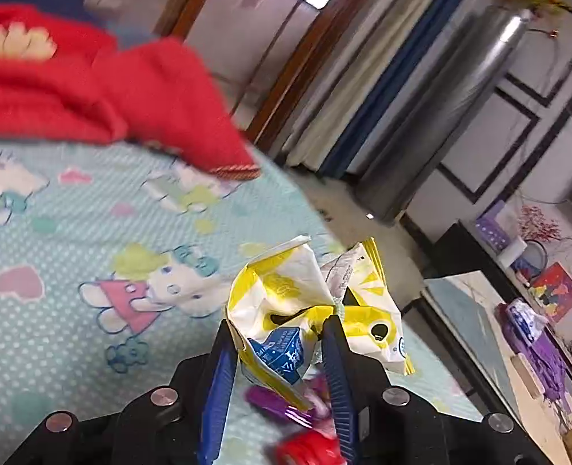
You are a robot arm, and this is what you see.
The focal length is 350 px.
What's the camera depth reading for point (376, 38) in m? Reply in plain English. The depth is 1.73 m.
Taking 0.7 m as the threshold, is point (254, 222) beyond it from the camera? no
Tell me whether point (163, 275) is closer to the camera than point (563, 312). yes
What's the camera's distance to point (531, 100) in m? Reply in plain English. Looks like 1.90 m.
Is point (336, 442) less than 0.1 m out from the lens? no
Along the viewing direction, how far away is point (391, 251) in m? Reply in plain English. It's roughly 2.17 m from the lens.
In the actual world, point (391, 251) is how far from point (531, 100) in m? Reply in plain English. The distance is about 1.51 m.
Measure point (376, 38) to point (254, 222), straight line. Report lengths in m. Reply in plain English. Roughly 1.80 m in a straight line.
